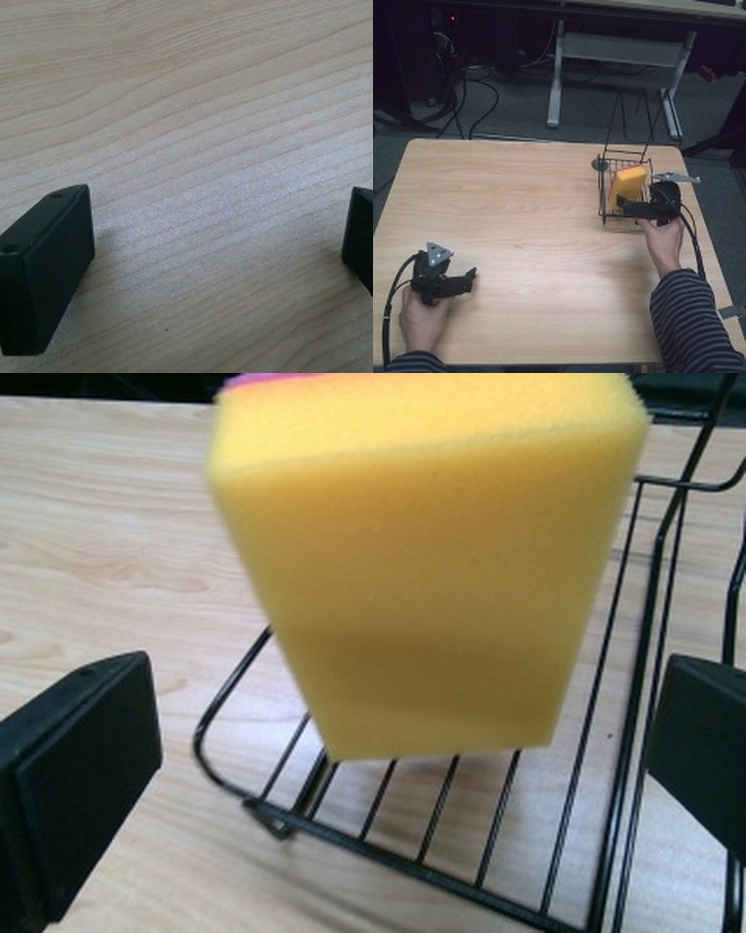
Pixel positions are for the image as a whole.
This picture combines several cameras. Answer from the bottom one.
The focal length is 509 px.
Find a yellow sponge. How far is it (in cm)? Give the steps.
Position in the image: (427, 558)
Edge pixels: (245, 567), (602, 567)
Size in the image = 602 - 245 = 357 px
Real size ~ 6.6 cm
Distance from the camera = focal length * real size / size in the image = 509 * 6.6 / 357 = 9.4 cm
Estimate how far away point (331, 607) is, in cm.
10.2
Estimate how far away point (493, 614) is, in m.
0.104
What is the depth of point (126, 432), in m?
0.395
